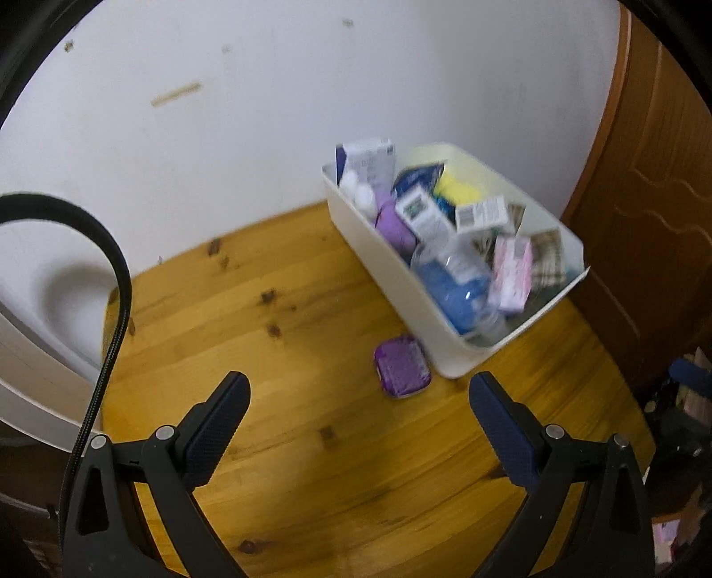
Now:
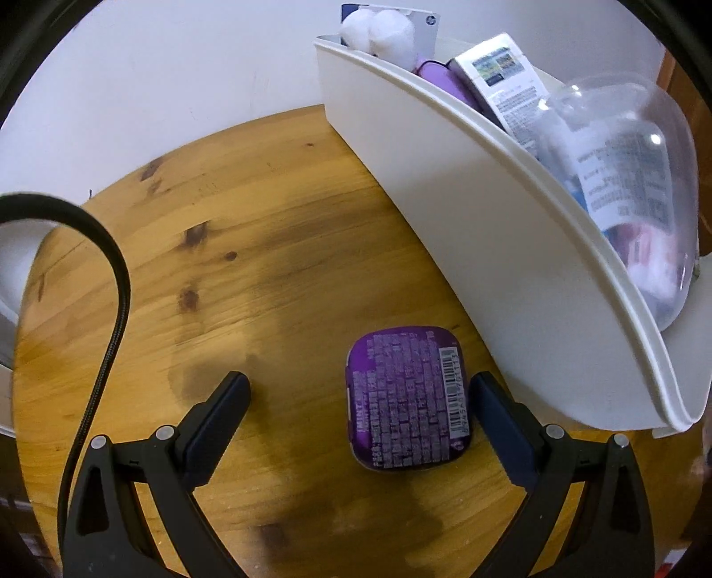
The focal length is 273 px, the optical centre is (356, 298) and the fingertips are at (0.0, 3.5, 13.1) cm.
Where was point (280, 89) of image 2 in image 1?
[298, 190]
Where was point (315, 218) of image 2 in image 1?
[333, 287]
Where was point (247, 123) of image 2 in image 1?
[280, 215]
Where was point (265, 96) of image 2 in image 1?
[289, 195]
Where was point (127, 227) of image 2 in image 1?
[212, 288]
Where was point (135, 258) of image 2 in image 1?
[225, 308]
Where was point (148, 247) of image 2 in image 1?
[235, 302]
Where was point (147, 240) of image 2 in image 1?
[233, 298]
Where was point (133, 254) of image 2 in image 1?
[223, 306]
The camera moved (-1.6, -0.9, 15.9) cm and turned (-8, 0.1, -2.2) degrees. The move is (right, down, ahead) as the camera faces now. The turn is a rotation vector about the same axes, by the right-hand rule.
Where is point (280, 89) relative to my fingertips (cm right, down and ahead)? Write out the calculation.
In image 1: (298, 190)
Lens distortion: too large to triangulate
Depth ≈ 19.9 cm
Right of the camera ≈ -7.4 cm
Down from the camera ≈ -20.3 cm
From the fingertips = (right, down, depth) − fingertips = (-7.4, -20.3, 19.9) − (0.0, 3.5, 13.1) = (-7.4, -23.8, 6.8) cm
Between the fingers? no
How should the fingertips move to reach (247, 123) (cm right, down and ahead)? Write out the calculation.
In image 1: (280, 215)
Lens distortion: too large to triangulate
Depth ≈ 21.4 cm
Right of the camera ≈ -10.9 cm
Down from the camera ≈ -17.4 cm
From the fingertips = (right, down, depth) − fingertips = (-10.9, -17.4, 21.4) − (0.0, 3.5, 13.1) = (-10.9, -20.9, 8.3) cm
Between the fingers? no
